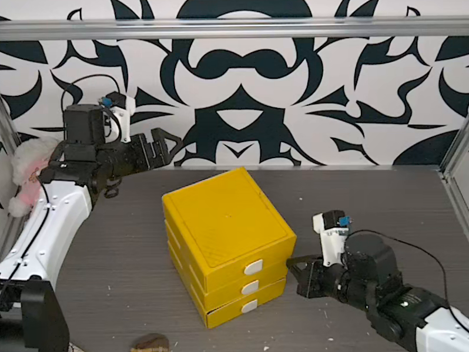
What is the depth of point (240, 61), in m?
1.025
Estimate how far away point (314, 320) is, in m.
0.949
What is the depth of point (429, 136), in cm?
120.1
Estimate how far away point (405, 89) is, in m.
1.090
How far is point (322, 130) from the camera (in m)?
1.176
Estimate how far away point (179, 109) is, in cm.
112.1
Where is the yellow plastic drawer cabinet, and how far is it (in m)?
(230, 250), 0.801 m
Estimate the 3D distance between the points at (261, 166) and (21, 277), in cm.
87.2
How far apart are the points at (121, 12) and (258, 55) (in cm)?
31.3
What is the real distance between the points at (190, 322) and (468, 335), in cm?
55.4
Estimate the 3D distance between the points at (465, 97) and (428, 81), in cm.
11.0
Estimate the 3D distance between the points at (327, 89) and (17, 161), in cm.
78.9
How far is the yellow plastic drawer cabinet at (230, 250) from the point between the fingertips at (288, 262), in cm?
11.5
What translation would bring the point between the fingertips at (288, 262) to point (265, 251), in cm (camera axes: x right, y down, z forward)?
-4.5, -2.3, -3.0
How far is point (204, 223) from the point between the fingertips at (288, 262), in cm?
17.3
